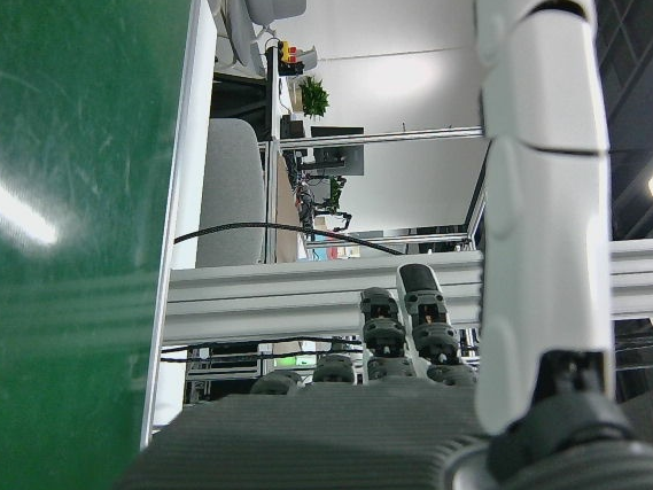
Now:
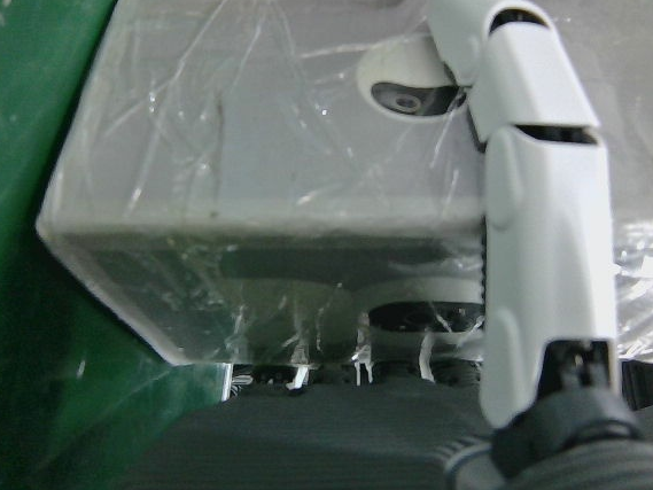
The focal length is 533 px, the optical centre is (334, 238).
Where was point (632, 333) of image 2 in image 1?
hidden
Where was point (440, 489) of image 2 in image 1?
on the gripper
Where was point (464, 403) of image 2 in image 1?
on the gripper
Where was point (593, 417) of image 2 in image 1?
on the gripper
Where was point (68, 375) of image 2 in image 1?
out of view
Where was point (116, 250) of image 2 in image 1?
out of view
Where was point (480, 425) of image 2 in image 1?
on the gripper
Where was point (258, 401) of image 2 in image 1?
on the gripper
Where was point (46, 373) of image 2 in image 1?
out of view
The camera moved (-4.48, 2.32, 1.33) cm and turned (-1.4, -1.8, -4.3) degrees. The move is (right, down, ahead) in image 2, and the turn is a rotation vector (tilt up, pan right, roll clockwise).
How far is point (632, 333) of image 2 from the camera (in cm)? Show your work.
Same point in image 1: hidden, so can't triangulate
Depth by eye ≈ 12.5 cm
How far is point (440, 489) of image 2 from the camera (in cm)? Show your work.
Same point in image 1: it moves with the camera, so can't triangulate
Depth by eye ≈ 6.6 cm
